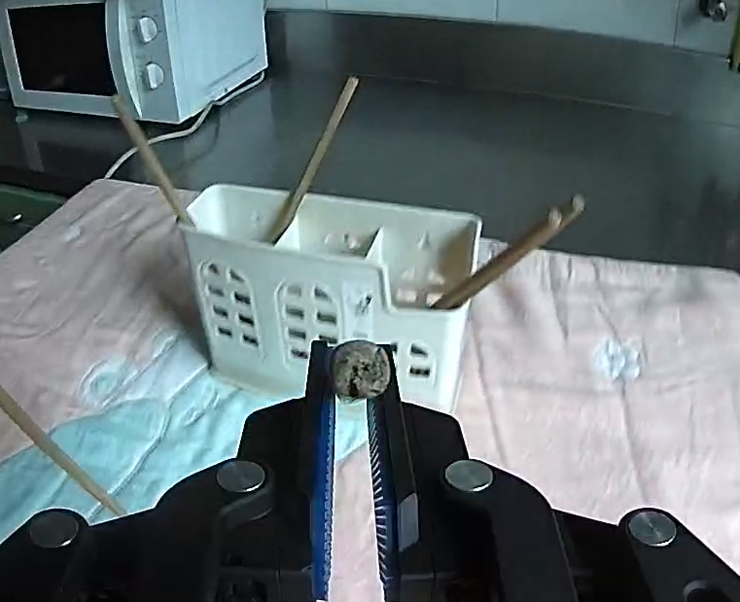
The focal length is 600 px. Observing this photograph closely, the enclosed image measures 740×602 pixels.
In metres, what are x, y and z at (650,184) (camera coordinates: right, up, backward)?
(0.383, 0.147, -0.741)

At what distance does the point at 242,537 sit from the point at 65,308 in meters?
0.53

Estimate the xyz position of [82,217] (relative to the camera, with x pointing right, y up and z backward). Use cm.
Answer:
(-34.5, 9.2, -65.7)

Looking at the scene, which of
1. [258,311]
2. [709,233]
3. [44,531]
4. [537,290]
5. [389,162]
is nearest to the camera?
[44,531]

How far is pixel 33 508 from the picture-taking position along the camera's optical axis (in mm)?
360

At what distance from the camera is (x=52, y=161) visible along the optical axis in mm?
830

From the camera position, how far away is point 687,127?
90.4 cm

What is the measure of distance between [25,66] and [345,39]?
0.62 metres

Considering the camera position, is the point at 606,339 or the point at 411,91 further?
the point at 411,91

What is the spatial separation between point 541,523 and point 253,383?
0.40 meters

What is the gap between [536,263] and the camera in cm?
58.1

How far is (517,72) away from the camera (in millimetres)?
1002

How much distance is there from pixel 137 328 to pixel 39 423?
130mm

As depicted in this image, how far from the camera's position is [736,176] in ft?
2.51

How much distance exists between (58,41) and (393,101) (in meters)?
0.60

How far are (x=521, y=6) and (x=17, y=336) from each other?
936 millimetres

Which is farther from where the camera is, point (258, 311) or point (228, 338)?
point (228, 338)

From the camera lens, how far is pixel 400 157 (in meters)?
0.80

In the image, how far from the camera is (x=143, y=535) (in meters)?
0.07

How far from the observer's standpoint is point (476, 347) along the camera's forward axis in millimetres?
493

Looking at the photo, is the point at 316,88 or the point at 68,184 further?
the point at 316,88

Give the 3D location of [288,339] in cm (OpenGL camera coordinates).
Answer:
(-5.6, -2.7, -41.1)

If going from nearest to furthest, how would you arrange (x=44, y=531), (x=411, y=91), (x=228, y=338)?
(x=44, y=531), (x=228, y=338), (x=411, y=91)
